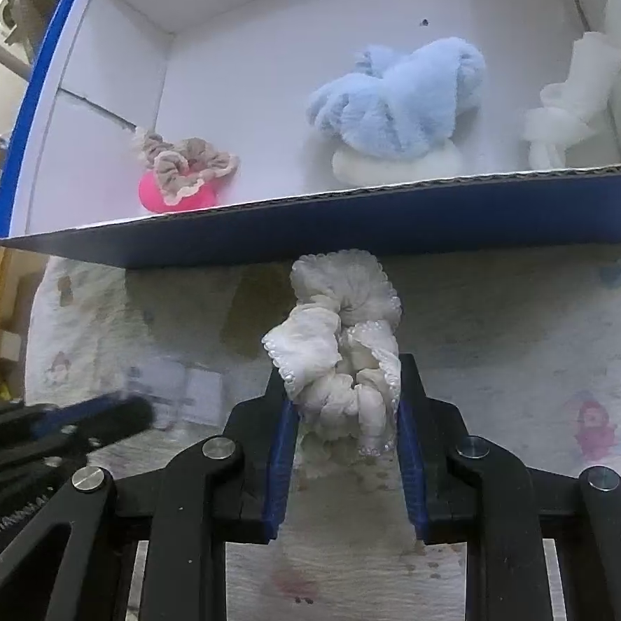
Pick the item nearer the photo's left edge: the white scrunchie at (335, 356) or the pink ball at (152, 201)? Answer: the pink ball
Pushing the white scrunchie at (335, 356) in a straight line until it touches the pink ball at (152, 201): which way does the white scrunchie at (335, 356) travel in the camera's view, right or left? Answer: left
